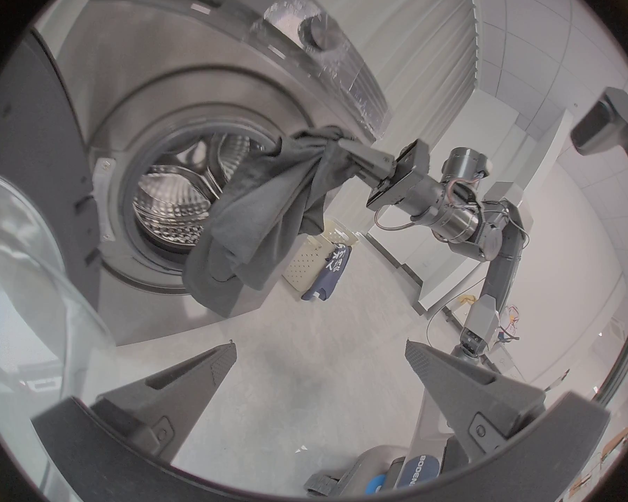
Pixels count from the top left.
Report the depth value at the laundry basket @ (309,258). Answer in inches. Approx. 34.3 inches.
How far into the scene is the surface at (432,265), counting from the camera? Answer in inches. Approx. 89.2 inches.
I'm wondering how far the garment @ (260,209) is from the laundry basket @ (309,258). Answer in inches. Approx. 27.8 inches.
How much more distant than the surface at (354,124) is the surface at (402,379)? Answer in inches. Approx. 20.7 inches.
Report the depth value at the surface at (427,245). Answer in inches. Approx. 88.3 inches.
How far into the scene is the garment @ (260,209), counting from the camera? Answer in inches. Approx. 6.7 inches.
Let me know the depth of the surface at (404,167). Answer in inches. Approx. 6.6 inches.
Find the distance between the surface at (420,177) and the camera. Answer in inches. Approx. 6.0 inches.
